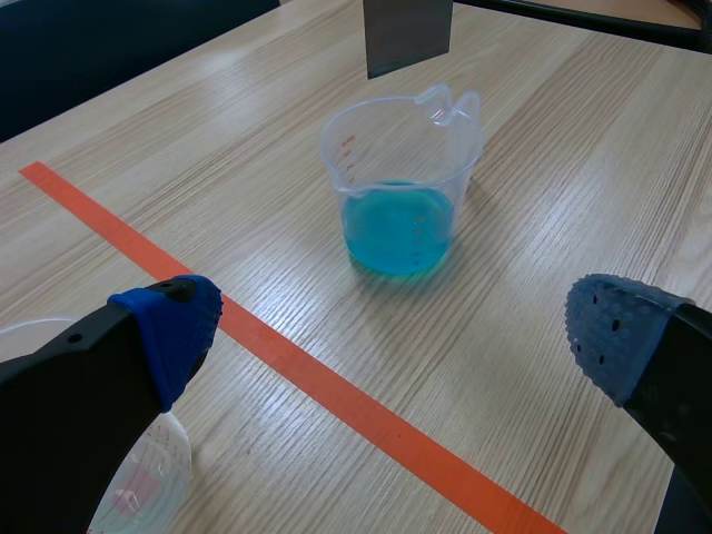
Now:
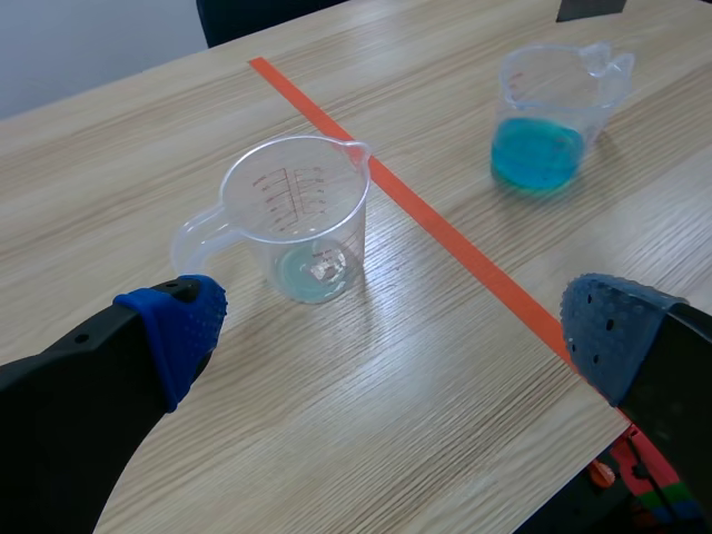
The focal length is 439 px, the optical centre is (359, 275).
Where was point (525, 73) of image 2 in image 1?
[358, 135]
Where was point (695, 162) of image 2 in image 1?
[574, 194]
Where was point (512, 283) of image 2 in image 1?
[409, 427]
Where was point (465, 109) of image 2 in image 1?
[305, 181]
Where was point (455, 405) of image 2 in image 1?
out of view
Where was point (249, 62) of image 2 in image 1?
[22, 172]
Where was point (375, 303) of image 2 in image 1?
[224, 520]
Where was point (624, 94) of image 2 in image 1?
[480, 146]
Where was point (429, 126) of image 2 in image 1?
[265, 213]
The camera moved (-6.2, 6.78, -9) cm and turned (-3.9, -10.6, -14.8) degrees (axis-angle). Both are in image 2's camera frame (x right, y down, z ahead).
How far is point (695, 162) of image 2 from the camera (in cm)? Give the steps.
In image 1: (574, 194)
Lens distortion: small
Without the rotation = (574, 194) rotated by (3.9, 10.6, 14.8) degrees = (709, 228)
Parallax in y = 228 - 162 = 66 px
Pixels from centre = 228 - 275 = -47 px
Depth = (focal length * move down - pixels from centre * move ahead) / parallax = (439 * 6.78 - (-47) * (-9)) / 66 = (2976.42 - 423) / 66 = 2553.42 / 66 = 38.7 cm
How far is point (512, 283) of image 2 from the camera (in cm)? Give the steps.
In image 1: (409, 427)
Lens distortion: small
Without the rotation = (409, 427) rotated by (3.9, 10.6, 14.8) degrees = (453, 417)
Parallax in y = 417 - 283 = 134 px
Pixels from centre = 417 - 275 = 142 px
Depth = (focal length * move down - pixels from centre * move ahead) / parallax = (439 * 6.78 - 142 * (-9)) / 134 = (2976.42 - (-1278)) / 134 = 4254.42 / 134 = 31.7 cm
